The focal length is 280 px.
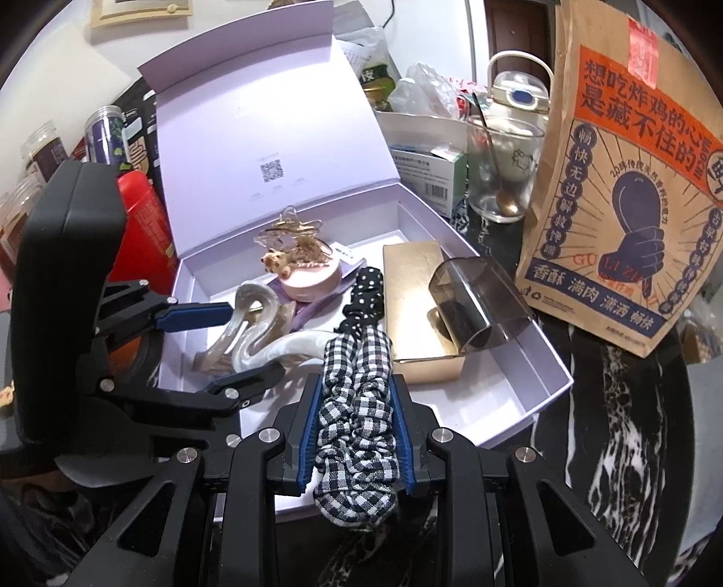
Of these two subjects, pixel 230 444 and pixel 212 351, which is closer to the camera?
pixel 230 444

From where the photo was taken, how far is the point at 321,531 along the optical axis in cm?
12.6

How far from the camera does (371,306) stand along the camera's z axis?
19.5cm

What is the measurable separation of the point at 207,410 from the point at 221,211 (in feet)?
0.613

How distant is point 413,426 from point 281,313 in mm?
121

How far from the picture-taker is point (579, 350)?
0.548 ft

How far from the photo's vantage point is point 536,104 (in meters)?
0.213

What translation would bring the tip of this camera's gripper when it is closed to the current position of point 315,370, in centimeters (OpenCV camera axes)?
(-3.0, 0.8, 6.5)

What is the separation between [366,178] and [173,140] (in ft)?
0.686

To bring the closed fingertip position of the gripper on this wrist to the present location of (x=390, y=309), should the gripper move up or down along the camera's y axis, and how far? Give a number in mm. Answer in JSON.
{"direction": "up", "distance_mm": 36}

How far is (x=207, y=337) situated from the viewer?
22.7 cm

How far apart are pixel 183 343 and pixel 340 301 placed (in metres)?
0.134

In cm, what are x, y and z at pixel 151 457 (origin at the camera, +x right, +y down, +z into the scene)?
(-7.5, 5.5, 7.0)

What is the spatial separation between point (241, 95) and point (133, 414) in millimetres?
292

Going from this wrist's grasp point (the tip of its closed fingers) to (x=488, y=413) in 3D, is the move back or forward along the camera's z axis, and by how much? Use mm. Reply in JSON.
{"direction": "forward", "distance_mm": 24}

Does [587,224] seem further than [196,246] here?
No

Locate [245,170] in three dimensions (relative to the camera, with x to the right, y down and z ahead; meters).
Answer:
(-0.102, -0.127, 0.219)

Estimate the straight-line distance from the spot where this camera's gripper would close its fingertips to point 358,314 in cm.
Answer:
7.2

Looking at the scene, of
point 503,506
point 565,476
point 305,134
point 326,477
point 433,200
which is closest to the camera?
point 503,506

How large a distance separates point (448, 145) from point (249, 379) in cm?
28.5

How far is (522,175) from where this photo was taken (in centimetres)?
26.1

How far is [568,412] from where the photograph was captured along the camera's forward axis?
141mm

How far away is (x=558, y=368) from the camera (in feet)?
0.366

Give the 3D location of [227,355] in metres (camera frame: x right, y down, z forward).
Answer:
(-0.089, 0.033, 0.176)

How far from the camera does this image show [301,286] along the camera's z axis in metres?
0.198

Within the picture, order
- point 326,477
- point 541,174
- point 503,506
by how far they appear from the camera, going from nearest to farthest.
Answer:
point 503,506, point 326,477, point 541,174

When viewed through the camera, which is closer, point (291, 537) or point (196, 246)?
point (291, 537)
